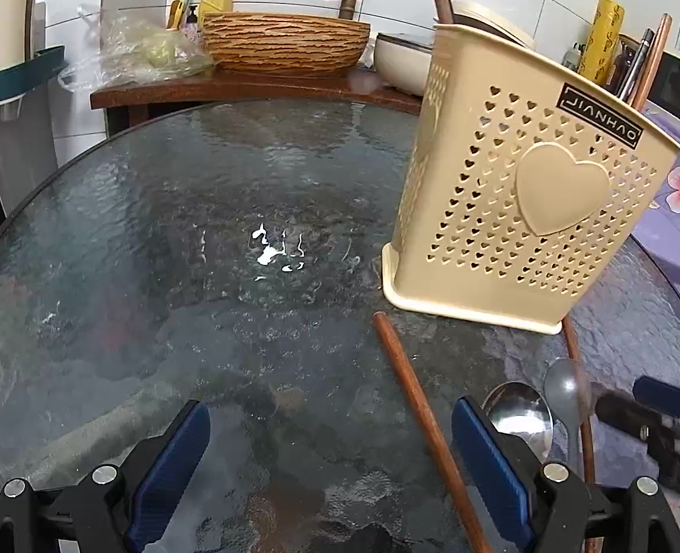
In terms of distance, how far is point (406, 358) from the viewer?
0.184m

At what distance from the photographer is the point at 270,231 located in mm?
250

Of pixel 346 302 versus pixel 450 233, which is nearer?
pixel 450 233

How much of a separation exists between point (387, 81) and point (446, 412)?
748 mm

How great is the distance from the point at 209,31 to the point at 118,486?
806 mm

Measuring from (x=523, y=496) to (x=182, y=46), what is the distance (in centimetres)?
85.9

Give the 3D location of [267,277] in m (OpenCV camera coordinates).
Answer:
(-0.044, 0.001, 0.213)

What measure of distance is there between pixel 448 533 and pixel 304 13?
3.826 ft

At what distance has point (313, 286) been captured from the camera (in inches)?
8.41

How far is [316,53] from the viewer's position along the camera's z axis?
61.3cm

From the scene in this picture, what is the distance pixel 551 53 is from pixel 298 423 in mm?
1413

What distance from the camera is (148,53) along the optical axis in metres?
0.572

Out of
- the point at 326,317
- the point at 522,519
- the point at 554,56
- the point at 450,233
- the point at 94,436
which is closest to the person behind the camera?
the point at 522,519

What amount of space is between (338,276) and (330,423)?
0.099 metres

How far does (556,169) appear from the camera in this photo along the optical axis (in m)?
0.138

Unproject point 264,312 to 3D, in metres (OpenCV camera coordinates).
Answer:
(-0.041, 0.020, 0.192)

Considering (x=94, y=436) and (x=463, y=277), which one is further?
(x=463, y=277)

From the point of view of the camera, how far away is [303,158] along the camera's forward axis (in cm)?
35.6

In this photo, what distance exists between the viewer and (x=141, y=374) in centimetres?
14.9

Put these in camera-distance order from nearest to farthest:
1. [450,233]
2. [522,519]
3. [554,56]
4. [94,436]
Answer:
[522,519]
[94,436]
[450,233]
[554,56]

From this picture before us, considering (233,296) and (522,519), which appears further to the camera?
(233,296)

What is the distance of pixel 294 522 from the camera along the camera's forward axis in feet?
0.373

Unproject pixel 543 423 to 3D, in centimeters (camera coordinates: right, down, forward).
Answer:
(10.0, 6.9, 14.3)
